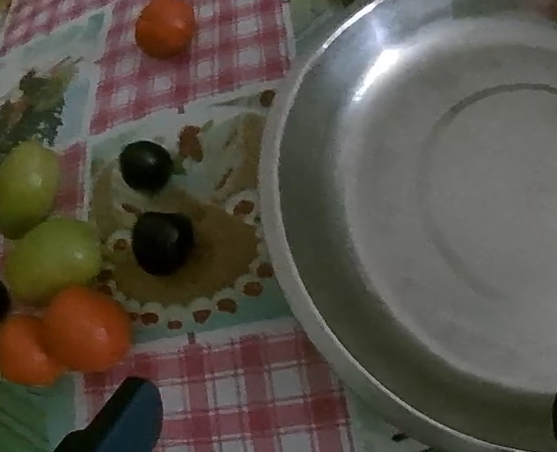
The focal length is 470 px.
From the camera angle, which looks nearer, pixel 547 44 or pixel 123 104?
pixel 547 44

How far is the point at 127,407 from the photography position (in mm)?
91

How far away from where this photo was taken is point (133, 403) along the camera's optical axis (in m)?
0.094

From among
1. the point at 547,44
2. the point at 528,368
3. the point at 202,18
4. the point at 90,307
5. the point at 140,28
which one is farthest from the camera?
the point at 202,18

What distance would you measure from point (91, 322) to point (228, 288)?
0.060 m

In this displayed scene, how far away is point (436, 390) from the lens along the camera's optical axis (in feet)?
0.475

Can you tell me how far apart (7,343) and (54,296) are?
0.033 meters

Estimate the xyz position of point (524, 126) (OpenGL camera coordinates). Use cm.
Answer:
(11.2, 4.8, -18.8)

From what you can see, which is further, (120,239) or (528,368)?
(120,239)

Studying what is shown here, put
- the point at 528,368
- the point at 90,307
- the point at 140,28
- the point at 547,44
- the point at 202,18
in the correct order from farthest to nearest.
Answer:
the point at 202,18 > the point at 140,28 > the point at 547,44 > the point at 90,307 > the point at 528,368

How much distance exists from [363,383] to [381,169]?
0.318 feet

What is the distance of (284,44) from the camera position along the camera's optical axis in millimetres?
239

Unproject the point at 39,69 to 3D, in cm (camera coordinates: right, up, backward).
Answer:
(-18.0, 11.5, -29.6)

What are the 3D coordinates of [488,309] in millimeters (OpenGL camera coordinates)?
(81, -33, -164)

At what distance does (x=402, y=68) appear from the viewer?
209mm

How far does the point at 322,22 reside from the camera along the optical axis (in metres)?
0.239

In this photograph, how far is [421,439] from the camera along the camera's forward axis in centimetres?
12.5

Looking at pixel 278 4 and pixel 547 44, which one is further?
pixel 278 4

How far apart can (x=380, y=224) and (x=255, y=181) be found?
2.43 inches

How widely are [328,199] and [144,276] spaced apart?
9.3 cm

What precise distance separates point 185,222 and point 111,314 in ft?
0.164

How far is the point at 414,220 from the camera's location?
0.608ft

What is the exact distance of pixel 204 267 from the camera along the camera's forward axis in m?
0.203
